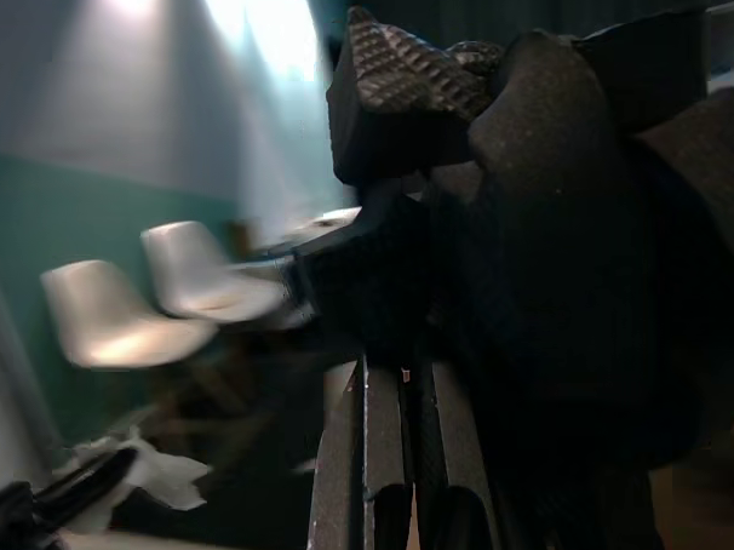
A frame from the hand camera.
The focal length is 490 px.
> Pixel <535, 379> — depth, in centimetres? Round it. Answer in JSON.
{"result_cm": 8}
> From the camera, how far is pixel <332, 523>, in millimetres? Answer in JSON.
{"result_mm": 65}
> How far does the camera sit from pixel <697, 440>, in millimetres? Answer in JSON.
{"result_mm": 71}
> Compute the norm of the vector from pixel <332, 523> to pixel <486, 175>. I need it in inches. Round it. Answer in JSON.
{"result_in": 2}
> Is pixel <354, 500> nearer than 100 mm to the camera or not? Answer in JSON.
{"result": true}
